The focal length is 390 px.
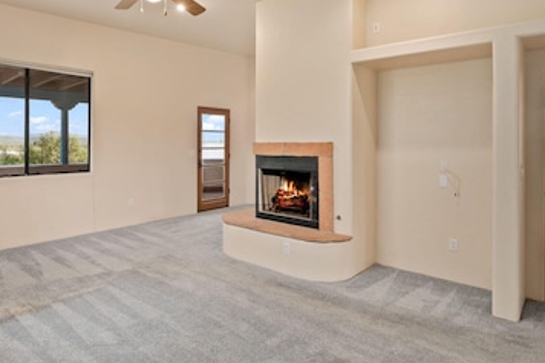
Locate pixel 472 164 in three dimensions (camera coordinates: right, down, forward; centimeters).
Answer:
(189, -21, 425)

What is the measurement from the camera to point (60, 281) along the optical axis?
383cm

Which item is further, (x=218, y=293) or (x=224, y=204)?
(x=224, y=204)

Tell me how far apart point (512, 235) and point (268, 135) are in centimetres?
251

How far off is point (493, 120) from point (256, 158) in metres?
2.50

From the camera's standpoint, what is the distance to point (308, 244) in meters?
4.28

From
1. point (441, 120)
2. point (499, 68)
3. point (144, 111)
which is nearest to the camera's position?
point (499, 68)

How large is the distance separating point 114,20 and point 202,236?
346cm

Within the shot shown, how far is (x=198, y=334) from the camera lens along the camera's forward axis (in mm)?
3014

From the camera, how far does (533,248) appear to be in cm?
415

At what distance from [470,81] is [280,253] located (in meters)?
2.58

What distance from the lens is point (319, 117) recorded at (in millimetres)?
4471

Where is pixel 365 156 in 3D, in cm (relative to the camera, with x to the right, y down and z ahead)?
(97, -30, 453)

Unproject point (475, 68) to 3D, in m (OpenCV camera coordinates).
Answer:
(1.94, -1.15, 4.12)

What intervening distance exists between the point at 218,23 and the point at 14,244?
4251 millimetres

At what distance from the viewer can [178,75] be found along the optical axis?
22.2 feet

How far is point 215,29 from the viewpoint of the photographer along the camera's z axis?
6.01 meters

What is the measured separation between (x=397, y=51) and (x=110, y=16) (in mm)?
3826

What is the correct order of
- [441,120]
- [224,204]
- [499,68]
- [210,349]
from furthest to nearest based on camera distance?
[224,204]
[441,120]
[499,68]
[210,349]

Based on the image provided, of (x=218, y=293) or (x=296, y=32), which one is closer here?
(x=218, y=293)

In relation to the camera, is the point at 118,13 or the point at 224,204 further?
the point at 224,204

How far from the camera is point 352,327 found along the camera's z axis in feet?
11.0

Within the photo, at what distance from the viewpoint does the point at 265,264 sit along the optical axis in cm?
459
